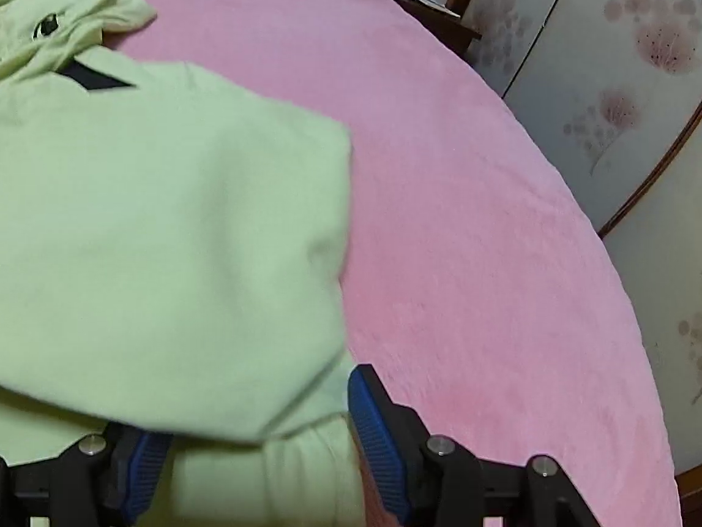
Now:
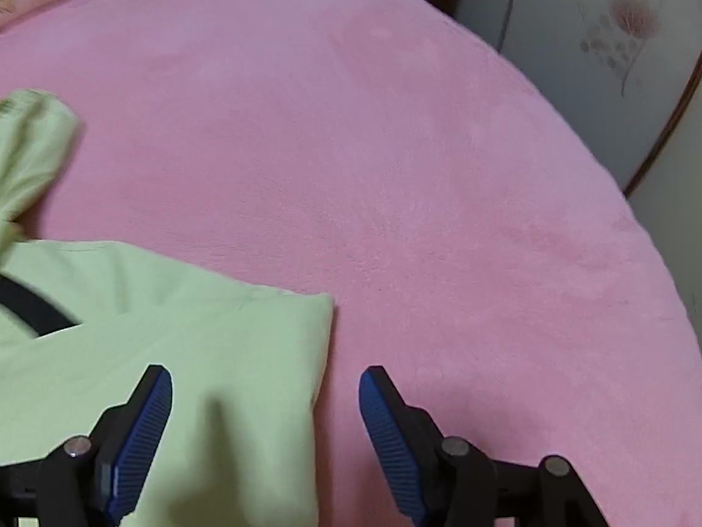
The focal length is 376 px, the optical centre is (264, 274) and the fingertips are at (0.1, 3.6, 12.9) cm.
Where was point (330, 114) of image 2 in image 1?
[357, 64]
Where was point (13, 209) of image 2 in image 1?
[102, 25]
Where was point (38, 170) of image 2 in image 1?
[125, 16]
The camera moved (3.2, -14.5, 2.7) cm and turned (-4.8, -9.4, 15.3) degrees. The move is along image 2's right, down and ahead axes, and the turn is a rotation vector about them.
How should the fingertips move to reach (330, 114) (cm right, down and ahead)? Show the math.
In image 1: (357, 64)
Lens distortion: too large to triangulate
Estimated depth ≈ 27.7 cm
Right of the camera ≈ 5.3 cm
Down from the camera ≈ -12.7 cm
Offset = (right, down, depth) - fingertips = (5.3, -12.7, 27.7) - (0.1, 3.6, 12.9) = (5.2, -16.3, 14.8) cm
If I closed now, would that point be between the fingertips? no
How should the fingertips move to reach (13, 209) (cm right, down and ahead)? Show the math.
In image 1: (102, 25)
Lens distortion: too large to triangulate
Estimated depth ≈ 22.4 cm
Right of the camera ≈ -18.1 cm
Down from the camera ≈ -4.7 cm
Offset = (right, down, depth) - fingertips = (-18.1, -4.7, 22.4) - (0.1, 3.6, 12.9) = (-18.2, -8.3, 9.5) cm
If I closed now, would that point be between the fingertips? no
